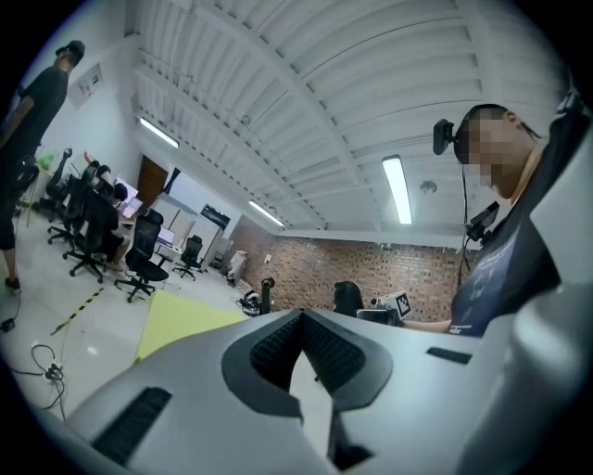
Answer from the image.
Query: Estimate depth: point (410, 236).
Result: 7.3 ft.
Query: Give the pixel coordinates of any table.
Result: (181, 320)
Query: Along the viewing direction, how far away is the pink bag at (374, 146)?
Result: Not in view.
